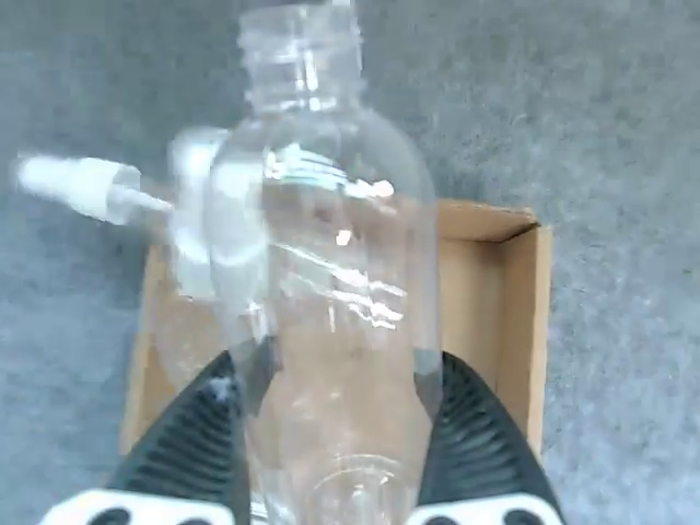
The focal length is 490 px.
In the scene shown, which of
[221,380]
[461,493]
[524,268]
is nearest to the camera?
[461,493]

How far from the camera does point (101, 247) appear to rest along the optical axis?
0.24 metres

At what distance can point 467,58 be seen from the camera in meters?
0.24

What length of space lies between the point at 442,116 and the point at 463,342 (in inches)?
4.28

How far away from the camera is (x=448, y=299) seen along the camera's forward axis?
0.23m

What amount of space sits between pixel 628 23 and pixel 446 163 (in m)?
0.11

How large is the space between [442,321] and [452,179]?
6.7 centimetres

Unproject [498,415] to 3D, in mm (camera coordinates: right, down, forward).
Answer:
(27, 30, 98)

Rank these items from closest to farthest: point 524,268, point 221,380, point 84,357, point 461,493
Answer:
point 461,493 < point 221,380 < point 524,268 < point 84,357

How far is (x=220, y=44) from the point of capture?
247 mm

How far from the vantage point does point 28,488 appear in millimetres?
224

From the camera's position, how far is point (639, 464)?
218 mm

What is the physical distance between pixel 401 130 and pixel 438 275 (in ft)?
0.24

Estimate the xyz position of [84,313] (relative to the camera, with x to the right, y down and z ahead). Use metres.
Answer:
(-0.131, 0.024, 0.233)

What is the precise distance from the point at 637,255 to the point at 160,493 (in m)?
0.22

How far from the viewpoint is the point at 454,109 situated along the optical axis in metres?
0.24

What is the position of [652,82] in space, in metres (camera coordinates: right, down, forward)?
(0.140, -0.087, 0.239)

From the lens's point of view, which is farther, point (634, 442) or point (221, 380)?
point (634, 442)

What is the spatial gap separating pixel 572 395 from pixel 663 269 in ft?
0.24

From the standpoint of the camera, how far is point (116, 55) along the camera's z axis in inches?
9.76

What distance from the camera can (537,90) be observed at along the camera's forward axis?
0.24 metres

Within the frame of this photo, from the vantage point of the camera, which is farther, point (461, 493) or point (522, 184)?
point (522, 184)

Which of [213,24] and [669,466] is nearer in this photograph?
[669,466]
